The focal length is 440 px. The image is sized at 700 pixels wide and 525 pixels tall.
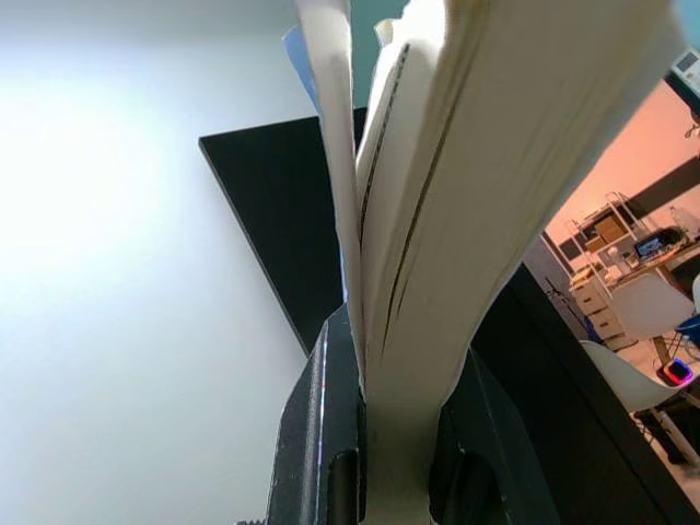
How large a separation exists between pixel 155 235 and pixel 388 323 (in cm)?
84.7

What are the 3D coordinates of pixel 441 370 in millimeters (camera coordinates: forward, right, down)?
(64, 13, 17)

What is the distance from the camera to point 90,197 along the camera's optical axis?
0.82 m

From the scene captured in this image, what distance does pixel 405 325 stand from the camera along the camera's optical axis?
0.199 ft

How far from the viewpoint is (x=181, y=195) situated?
2.831ft

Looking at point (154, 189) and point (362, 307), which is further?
point (154, 189)

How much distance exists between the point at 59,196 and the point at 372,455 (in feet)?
3.01

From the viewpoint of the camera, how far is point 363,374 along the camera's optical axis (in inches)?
2.58

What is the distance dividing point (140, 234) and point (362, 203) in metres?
0.85

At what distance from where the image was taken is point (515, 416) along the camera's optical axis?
0.07 m

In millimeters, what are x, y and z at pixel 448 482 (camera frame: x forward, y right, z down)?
(69, 15, 35)

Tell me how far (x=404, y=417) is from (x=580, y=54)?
2.15 inches

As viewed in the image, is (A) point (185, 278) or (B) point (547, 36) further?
(A) point (185, 278)

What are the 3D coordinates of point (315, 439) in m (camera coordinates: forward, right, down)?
(0.063, -0.005, 0.026)

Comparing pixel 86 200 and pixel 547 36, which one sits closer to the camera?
pixel 547 36

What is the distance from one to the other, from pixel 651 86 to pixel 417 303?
3.9cm

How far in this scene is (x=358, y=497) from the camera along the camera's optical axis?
0.06 m

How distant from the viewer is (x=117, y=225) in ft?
2.67

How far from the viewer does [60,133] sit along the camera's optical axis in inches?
33.37

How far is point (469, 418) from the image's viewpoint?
0.218ft

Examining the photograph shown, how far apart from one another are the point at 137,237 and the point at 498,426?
856 mm
